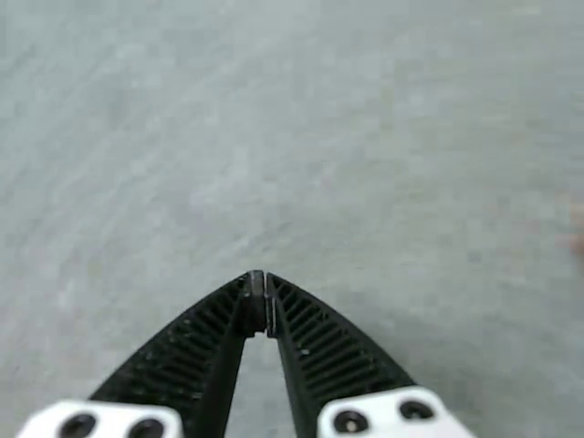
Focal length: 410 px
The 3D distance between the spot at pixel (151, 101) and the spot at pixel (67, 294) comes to eleven centimetres.
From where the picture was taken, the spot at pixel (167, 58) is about twenty-four centimetres away.
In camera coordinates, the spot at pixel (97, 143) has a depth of twenty-two centimetres.
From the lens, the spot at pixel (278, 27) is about twenty-five centimetres away.
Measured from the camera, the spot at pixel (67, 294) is nineteen centimetres away.
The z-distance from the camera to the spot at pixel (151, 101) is twenty-three centimetres.
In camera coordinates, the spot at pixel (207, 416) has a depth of eight centimetres.
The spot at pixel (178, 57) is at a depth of twenty-four centimetres.
